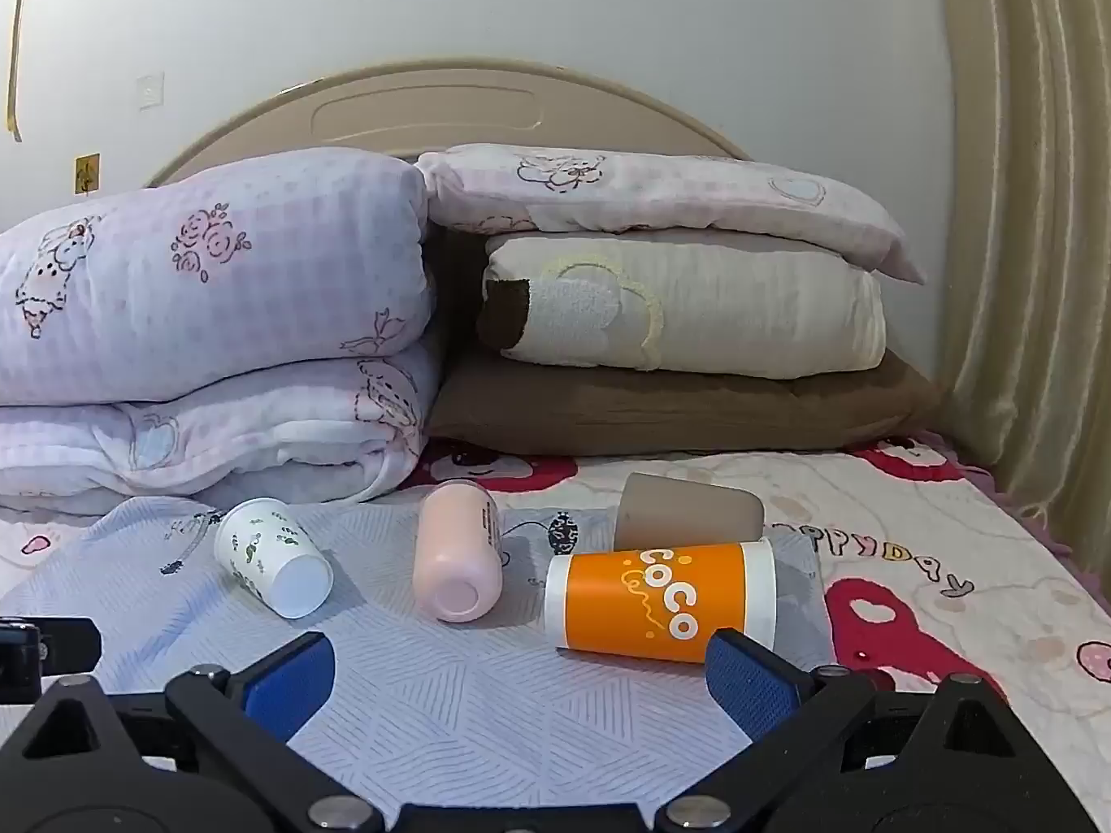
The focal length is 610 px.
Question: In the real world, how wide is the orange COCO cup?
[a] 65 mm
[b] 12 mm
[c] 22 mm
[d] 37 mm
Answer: a

